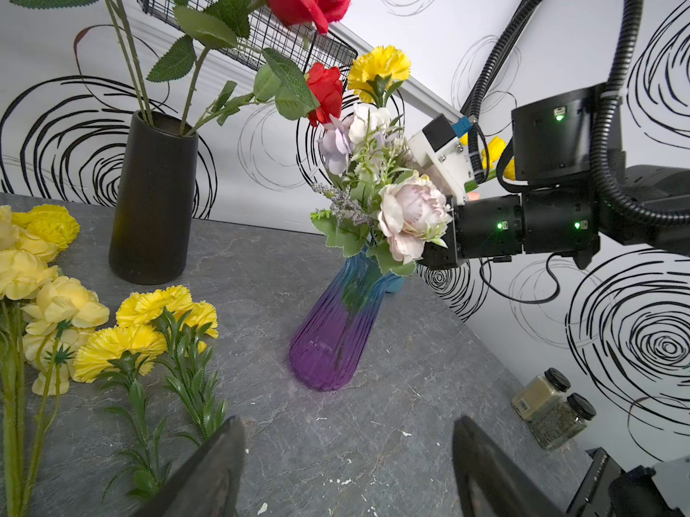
**Would the vase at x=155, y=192 survive a crop that discards everything to the left of the gripper?**
No.

**Suppose a robot must pull the vase, not push it, so it ends up further off-centre in the image. Which side of the vase should the gripper hold, left or right?**
Left.

